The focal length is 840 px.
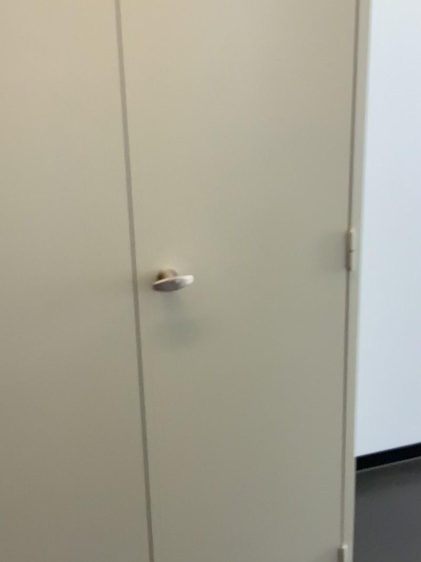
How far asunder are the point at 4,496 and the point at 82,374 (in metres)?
0.30

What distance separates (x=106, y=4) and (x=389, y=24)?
100 centimetres

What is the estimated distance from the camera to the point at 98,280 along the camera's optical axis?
5.35ft

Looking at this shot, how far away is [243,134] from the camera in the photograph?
1.63m

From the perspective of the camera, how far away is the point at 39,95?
4.81 feet

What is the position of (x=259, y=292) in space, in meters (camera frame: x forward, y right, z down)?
(1.76, 0.10, 0.02)

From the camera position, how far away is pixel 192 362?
69.5 inches

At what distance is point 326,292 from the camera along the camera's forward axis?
1.81 metres

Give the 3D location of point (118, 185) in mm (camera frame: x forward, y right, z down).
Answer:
(1576, -174, -179)

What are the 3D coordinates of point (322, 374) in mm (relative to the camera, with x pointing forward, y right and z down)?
(1874, 246, 205)

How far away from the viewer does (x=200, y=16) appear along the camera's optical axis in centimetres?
152

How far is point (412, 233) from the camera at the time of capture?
2.46 m

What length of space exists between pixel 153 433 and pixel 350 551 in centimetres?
80

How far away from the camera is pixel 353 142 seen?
1704 millimetres

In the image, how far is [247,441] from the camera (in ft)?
6.15
